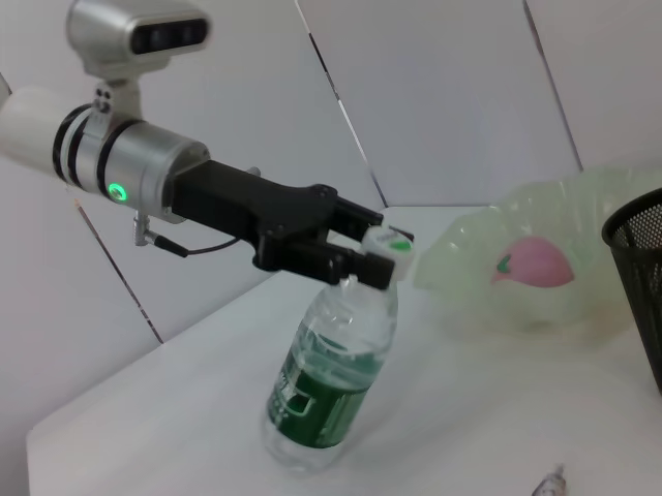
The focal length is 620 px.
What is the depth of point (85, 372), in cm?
84.7
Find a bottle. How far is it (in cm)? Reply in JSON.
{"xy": [343, 340], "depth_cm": 36.6}
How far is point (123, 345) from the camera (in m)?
0.866
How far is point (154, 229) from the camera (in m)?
0.868
